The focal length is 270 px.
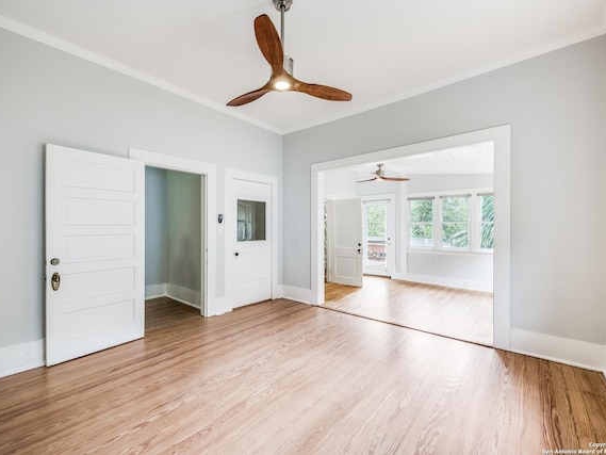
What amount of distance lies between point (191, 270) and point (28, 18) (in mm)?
3559

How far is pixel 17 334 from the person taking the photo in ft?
7.77

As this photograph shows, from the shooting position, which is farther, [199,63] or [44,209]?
[199,63]

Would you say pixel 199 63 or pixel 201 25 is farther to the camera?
pixel 199 63

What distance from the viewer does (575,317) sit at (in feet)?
8.76

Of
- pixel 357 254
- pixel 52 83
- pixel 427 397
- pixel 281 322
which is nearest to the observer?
pixel 427 397

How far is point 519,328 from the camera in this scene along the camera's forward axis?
2926 mm

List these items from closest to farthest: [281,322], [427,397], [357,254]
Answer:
[427,397], [281,322], [357,254]

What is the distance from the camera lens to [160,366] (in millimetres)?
2523

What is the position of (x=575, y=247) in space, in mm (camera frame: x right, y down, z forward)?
(2550, 190, 2677)

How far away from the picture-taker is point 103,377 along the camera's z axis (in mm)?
2305

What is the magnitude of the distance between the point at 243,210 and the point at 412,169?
4262mm

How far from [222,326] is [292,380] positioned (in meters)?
1.55

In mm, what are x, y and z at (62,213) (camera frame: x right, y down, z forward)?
(-2288, -132, 2513)

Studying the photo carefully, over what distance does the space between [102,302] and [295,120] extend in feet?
12.2

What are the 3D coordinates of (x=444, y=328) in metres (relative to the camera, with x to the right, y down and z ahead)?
(1.81, 1.30, 3.60)

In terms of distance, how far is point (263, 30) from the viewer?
193 centimetres

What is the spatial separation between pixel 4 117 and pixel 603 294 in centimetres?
554

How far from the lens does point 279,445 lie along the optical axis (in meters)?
1.63

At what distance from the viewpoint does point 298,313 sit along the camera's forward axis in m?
4.14

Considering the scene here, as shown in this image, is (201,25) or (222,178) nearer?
(201,25)

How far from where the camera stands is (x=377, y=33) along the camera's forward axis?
2576mm

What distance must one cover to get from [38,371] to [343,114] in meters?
4.67
